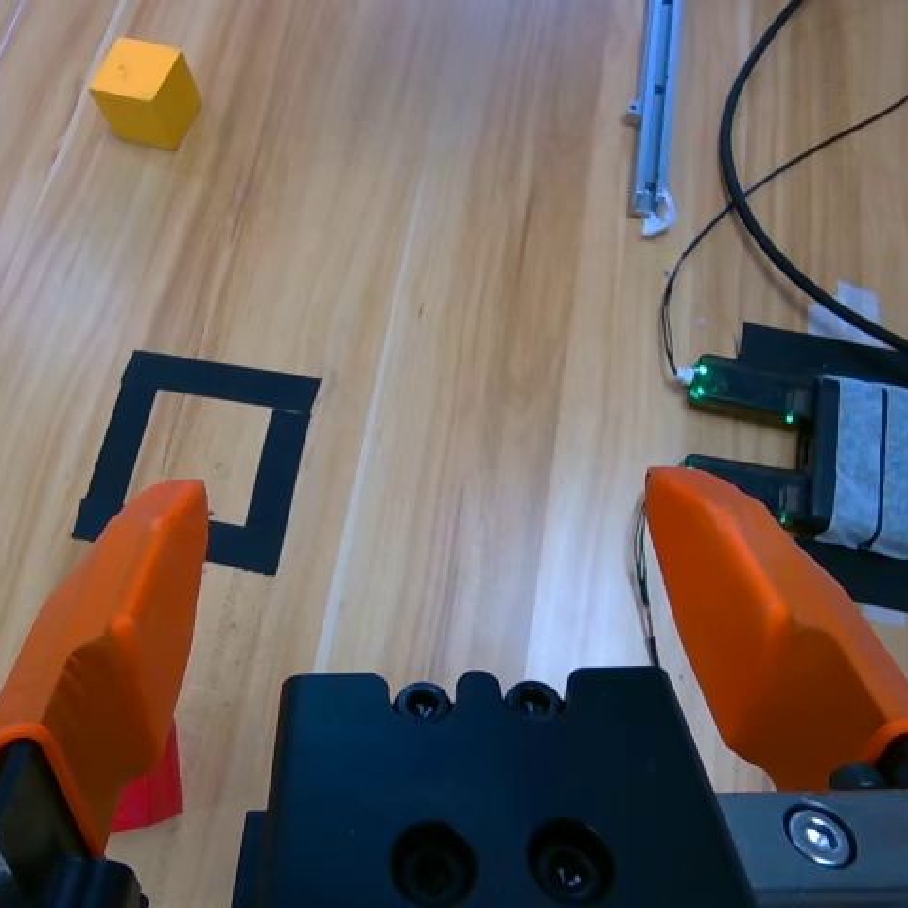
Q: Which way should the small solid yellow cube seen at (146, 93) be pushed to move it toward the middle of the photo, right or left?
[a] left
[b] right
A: b
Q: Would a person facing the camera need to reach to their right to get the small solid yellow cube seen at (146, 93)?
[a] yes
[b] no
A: a
